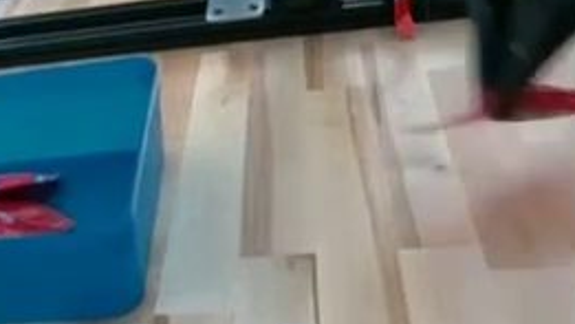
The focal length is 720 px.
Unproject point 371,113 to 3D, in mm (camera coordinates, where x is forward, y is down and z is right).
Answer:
(526, -33, 56)

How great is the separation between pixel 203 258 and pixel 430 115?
198mm

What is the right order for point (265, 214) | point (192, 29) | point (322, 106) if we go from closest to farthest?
point (265, 214) < point (322, 106) < point (192, 29)

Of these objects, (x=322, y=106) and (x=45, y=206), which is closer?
(x=45, y=206)

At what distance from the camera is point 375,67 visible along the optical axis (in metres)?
0.58

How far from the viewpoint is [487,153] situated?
0.48m

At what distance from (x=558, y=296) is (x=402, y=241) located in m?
0.08

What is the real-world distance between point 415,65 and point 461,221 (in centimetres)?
18.8

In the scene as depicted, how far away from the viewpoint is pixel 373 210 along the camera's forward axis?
437 millimetres

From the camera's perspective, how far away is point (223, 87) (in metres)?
0.58

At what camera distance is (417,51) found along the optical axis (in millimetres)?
594

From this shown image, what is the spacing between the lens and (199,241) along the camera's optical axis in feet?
1.39

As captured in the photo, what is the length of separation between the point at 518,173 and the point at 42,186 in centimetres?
30.4

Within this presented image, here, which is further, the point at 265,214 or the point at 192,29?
the point at 192,29

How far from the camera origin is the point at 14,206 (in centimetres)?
44.6

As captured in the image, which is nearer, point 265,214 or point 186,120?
point 265,214

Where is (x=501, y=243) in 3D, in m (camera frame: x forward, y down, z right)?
(0.407, 0.045, 0.112)

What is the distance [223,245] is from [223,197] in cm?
4.7

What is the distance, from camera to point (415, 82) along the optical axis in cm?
55.6

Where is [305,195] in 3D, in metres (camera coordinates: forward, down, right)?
(0.454, 0.021, 0.009)

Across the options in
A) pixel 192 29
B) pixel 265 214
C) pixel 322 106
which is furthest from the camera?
pixel 192 29

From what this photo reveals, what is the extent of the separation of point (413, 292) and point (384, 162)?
117 millimetres

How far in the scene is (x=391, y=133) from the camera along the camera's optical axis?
50.3 centimetres
